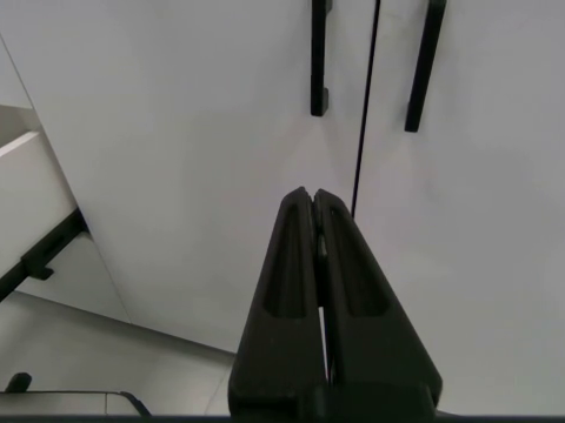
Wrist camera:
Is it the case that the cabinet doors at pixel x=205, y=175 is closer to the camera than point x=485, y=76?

No

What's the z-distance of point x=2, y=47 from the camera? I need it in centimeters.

42.1

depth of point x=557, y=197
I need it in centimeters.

31.8

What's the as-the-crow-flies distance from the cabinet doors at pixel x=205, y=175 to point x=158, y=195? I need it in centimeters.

8.6

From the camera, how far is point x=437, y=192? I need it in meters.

0.351

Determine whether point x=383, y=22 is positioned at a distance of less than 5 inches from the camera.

No

